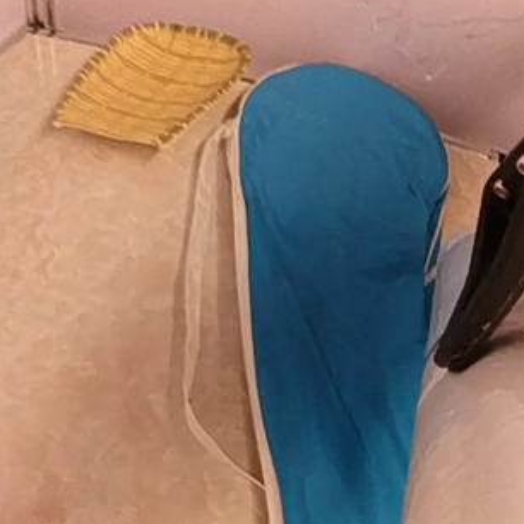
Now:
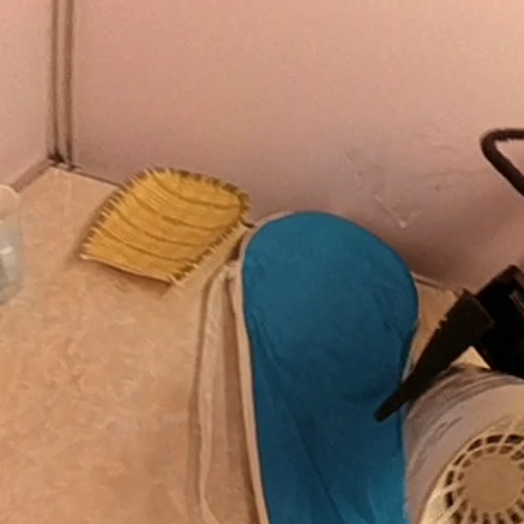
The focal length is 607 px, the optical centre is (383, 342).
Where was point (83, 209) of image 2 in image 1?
[61, 75]
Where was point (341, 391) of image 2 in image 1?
[356, 266]
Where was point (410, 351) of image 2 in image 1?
[438, 220]
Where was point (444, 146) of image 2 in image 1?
out of view
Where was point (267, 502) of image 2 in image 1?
[264, 406]
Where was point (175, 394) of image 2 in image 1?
[158, 276]
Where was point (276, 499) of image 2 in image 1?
[275, 401]
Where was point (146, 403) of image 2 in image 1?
[124, 288]
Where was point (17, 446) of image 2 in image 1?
out of view
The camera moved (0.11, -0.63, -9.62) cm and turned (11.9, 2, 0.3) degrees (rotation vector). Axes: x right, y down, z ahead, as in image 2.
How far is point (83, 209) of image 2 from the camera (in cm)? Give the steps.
Same point in image 1: (61, 75)
Lens distortion: too large to triangulate
Depth ≈ 70.5 cm
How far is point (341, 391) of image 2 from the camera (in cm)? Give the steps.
Same point in image 1: (356, 266)
Lens distortion: small
Corrected for the turn = (356, 266) rotated by (-11.9, -2, -0.3) degrees = (335, 393)
Shift in x = 335 − 341 = -6 px, too small to triangulate
Depth ≈ 58.2 cm
